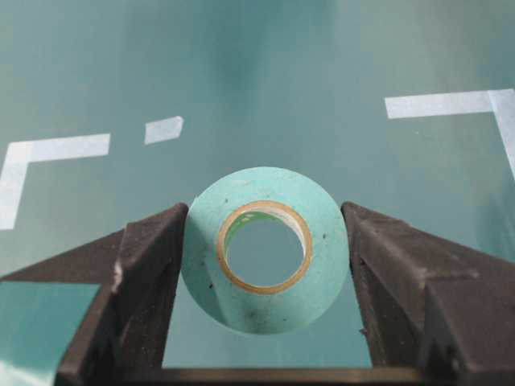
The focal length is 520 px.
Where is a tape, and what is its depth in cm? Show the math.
Pixel: (249, 195)
Edges: (265, 167), (265, 333)
Size in pixels = 333 - 167 = 166 px
Physical size ~ 5.2 cm
Distance = focal length * physical size / size in pixels = 520 * 5.2 / 166 = 16.3 cm
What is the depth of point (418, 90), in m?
0.361
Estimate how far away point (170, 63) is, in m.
0.394
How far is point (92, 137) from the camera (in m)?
0.369
